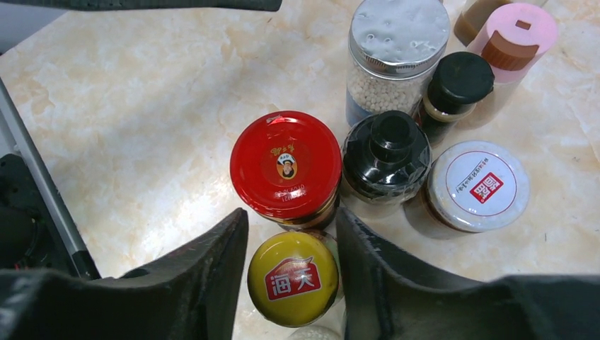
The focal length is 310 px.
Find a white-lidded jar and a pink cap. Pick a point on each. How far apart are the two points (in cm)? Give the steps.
White-lidded jar: at (471, 200), depth ≈ 19.7 cm
Pink cap: at (517, 35), depth ≈ 21.3 cm
Offset in the image plane ≈ 12.2 cm
Depth offset = 21.3 - 19.7 = 1.6 cm
Total distance = √(offset in the image plane² + depth offset²) = √(12.2² + 1.6²) = 12.3 cm
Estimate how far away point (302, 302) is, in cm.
10.4
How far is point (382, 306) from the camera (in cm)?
7.0
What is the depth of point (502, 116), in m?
0.308
